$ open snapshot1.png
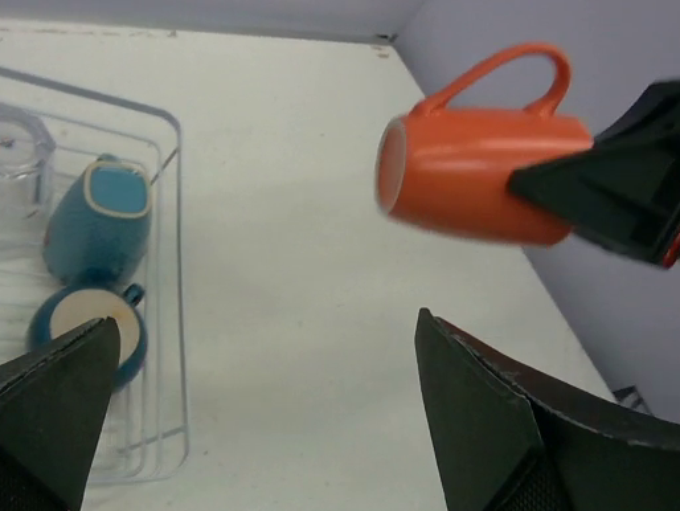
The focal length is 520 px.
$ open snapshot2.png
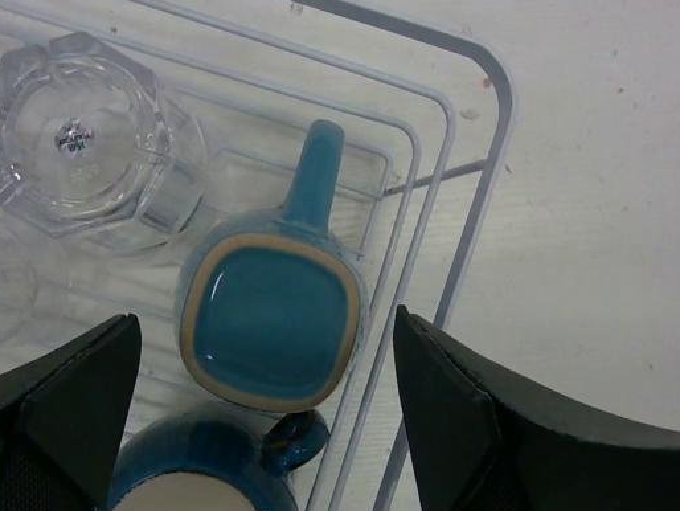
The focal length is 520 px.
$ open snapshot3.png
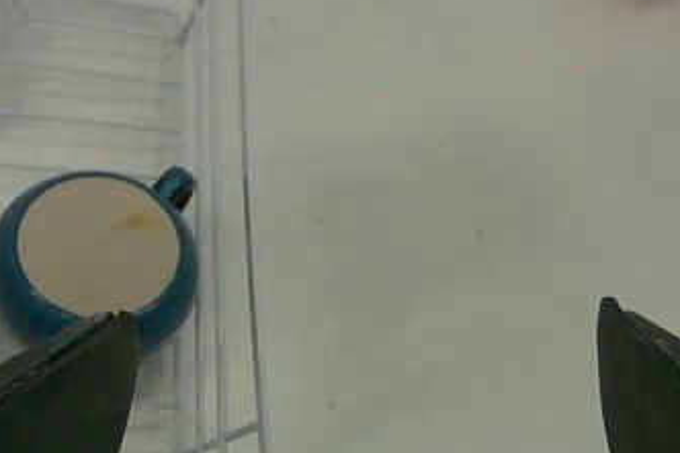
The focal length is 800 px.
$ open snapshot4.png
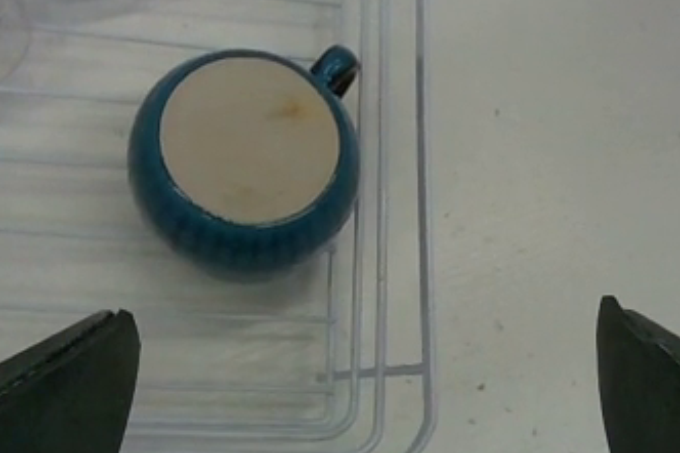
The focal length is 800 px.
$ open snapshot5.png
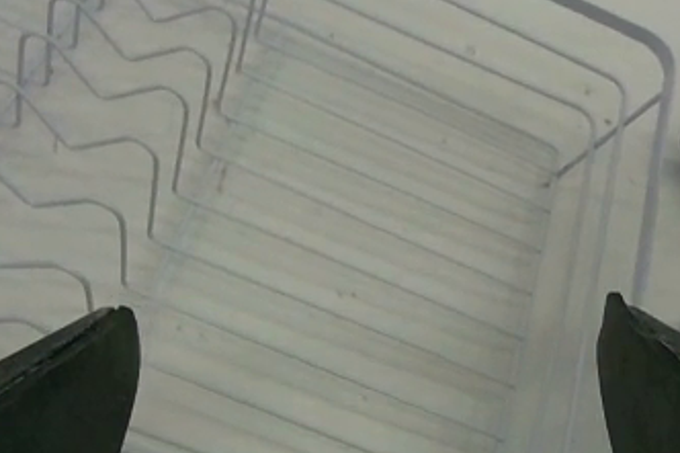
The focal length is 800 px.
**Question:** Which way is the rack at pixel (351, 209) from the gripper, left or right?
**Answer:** Left.

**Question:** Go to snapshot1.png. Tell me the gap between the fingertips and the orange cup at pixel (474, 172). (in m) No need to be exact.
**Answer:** 0.19 metres.

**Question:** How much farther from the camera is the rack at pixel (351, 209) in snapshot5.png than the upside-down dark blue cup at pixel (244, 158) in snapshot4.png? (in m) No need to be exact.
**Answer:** 0.19 metres.

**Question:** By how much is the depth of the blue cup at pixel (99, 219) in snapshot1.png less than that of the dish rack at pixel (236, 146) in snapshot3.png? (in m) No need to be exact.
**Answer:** 0.08 metres.

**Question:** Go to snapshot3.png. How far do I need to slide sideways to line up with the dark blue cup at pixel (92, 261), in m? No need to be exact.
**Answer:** 0.11 metres to the left.

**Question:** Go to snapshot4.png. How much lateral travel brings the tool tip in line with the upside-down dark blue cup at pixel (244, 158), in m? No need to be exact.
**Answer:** 0.04 metres to the left.

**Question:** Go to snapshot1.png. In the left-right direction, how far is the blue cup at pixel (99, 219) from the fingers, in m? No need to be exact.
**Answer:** 0.13 metres to the left.

